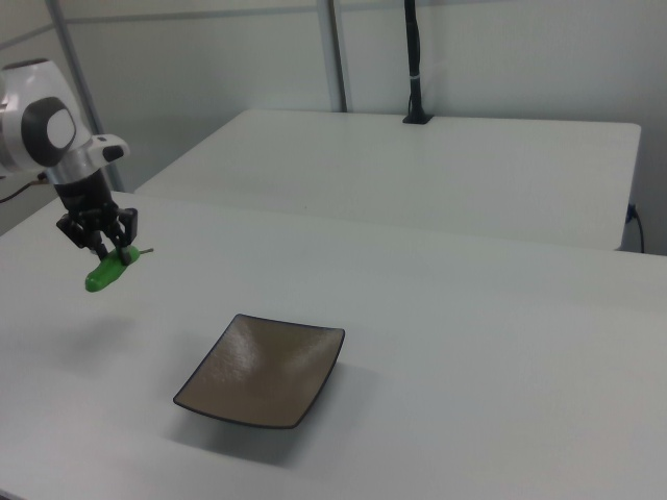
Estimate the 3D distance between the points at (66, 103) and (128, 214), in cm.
19.7
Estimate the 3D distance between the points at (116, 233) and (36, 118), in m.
0.266
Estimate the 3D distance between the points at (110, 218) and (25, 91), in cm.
24.6
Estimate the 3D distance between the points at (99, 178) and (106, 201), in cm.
3.9
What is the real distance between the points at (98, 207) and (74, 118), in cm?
15.3
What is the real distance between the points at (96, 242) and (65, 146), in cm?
24.3
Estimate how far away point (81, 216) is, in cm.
103.9
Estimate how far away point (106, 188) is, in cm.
102.2
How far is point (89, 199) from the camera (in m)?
0.994
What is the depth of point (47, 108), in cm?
85.8
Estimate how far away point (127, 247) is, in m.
1.084
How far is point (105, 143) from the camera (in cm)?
98.8
